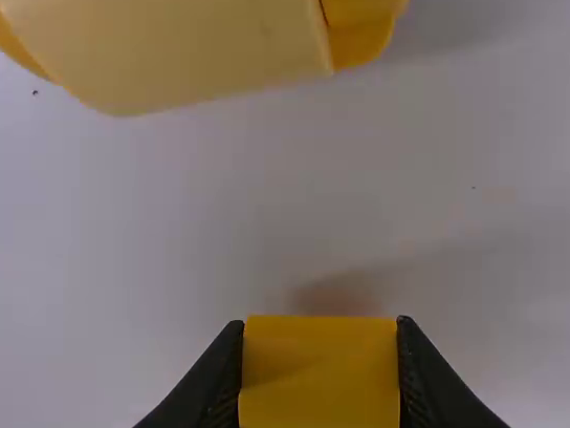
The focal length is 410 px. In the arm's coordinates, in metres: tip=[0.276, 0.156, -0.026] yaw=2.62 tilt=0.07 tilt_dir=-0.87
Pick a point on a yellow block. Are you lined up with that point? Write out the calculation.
Yellow block: pixel (320, 381)
Spot straight below the gripper: (318, 342)
Offset right in the image ~ 0.002 m
Offset up in the image ~ 0.001 m
Image right, in the arm's axes = (cos(yaw), sin(yaw)) = (cos(2.62), sin(2.62)) = (-0.867, 0.498)
Image up, in the arm's axes = (-sin(yaw), cos(yaw)) = (-0.498, -0.867)
Move = offset right * image right + offset up * image up = 0.002 * (-0.867, 0.498) + 0.001 * (-0.498, -0.867) = (-0.002, 0.000) m
Target = tip + move = (0.276, 0.156) + (-0.002, 0.000) = (0.274, 0.156) m
Length of the move = sqrt((-0.002)**2 + 0.000**2) = 0.002 m
Lined up (within 0.02 m)? 0.002 < 0.02, so yes
